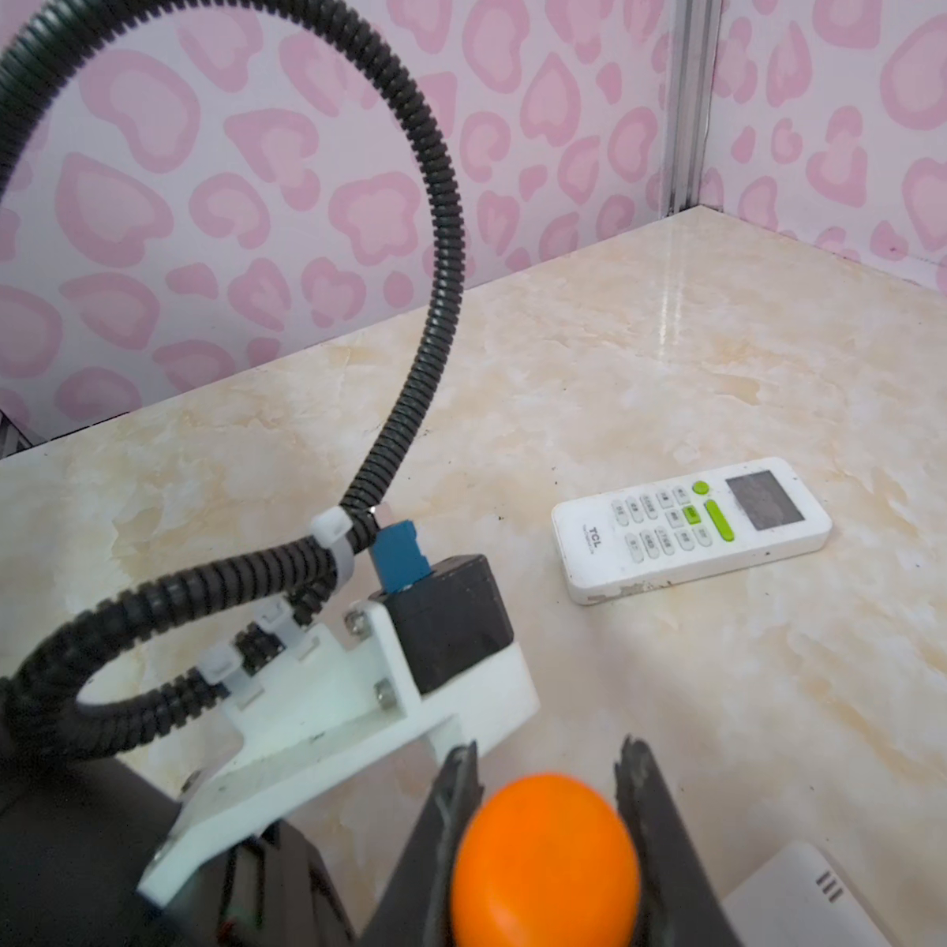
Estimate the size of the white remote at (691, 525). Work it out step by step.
Actual span ≈ 13.9 cm
Opposite edges: (562, 556), (813, 496)
Apparent span = sqrt((813 - 562)^2 + (556 - 496)^2) = 258 px
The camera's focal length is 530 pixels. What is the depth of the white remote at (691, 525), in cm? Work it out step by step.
Distance from the camera = focal length * actual span / apparent span = 530 * 13.9 / 258 = 28.6 cm
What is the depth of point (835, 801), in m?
0.20
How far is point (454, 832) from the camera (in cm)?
7.2
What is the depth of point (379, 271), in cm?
54.8
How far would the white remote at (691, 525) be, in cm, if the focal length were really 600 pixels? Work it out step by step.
Distance from the camera = focal length * actual span / apparent span = 600 * 13.9 / 258 = 32.3 cm
